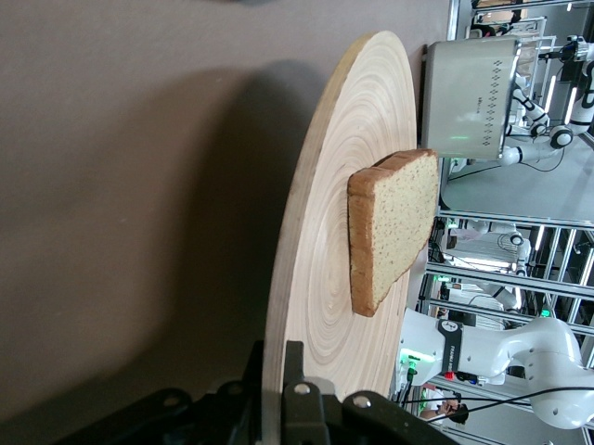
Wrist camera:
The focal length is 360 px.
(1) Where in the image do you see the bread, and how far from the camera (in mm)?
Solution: x=395, y=227, 277 millimetres
